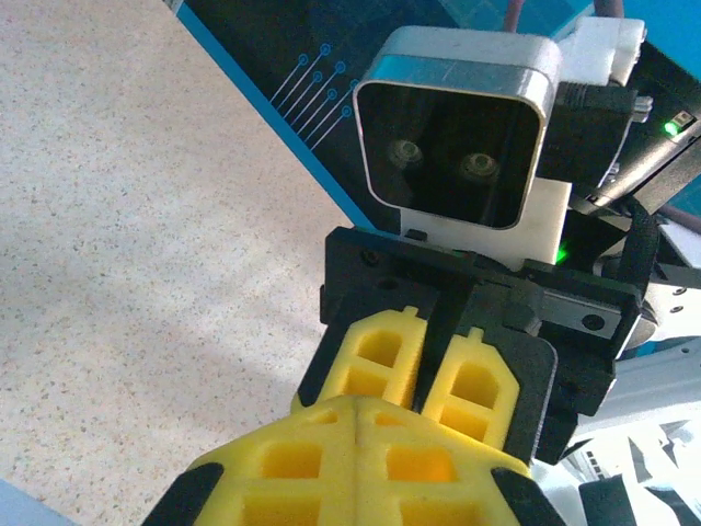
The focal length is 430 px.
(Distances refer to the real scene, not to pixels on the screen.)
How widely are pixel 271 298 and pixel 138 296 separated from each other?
14.7 cm

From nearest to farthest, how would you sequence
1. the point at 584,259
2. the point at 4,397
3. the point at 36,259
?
the point at 584,259 < the point at 4,397 < the point at 36,259

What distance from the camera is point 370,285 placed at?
0.13 m

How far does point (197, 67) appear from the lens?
0.64m

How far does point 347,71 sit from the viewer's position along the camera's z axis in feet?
2.23

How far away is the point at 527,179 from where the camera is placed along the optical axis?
3.90 inches

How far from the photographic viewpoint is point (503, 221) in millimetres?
112

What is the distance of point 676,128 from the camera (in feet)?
0.50

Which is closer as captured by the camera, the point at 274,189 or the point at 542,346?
the point at 542,346

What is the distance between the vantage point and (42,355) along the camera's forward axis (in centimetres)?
30.4

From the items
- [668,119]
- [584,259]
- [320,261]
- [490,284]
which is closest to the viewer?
[490,284]

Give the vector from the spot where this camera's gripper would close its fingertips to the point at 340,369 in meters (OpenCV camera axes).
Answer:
(-0.004, -0.007, 0.017)

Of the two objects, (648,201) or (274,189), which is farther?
(274,189)

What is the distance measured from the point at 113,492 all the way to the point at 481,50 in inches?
13.46

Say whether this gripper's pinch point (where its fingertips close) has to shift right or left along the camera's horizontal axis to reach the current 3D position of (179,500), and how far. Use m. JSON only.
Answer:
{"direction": "left", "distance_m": 0.024}

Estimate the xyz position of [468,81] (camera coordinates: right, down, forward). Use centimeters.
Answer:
(2.4, -3.7, 8.7)

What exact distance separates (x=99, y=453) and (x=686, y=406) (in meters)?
0.45

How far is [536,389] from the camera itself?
0.10 meters

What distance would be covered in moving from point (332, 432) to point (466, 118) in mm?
69

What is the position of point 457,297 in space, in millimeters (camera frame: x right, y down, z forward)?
(32, 11, 129)

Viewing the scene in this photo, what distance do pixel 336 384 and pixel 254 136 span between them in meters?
0.60

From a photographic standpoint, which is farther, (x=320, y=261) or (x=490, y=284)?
(x=320, y=261)

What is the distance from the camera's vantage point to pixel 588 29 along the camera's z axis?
0.10 meters

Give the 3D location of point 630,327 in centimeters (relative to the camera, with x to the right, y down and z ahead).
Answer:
(8.4, 1.9, 12.6)

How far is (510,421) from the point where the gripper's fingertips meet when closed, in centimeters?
3.6

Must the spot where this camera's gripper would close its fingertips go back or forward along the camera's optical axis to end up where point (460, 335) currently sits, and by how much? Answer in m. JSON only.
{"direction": "forward", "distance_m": 0.018}

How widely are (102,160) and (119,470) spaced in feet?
0.98
